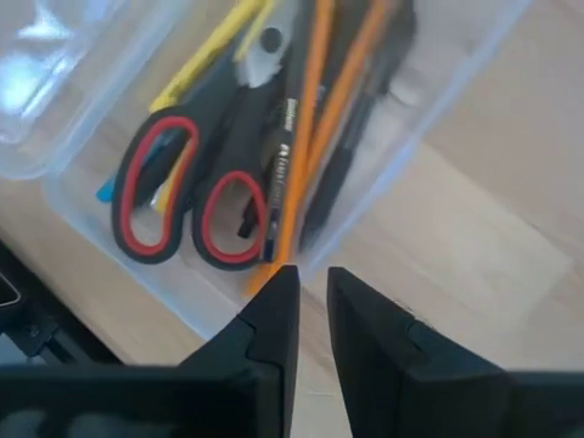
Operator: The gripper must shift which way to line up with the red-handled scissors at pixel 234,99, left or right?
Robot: left
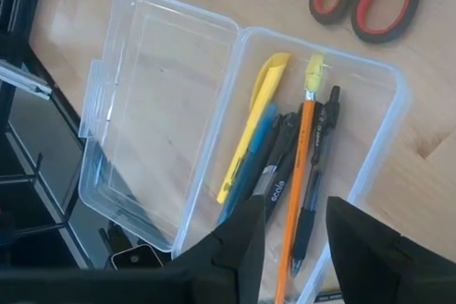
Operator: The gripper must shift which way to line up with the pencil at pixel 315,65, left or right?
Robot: right
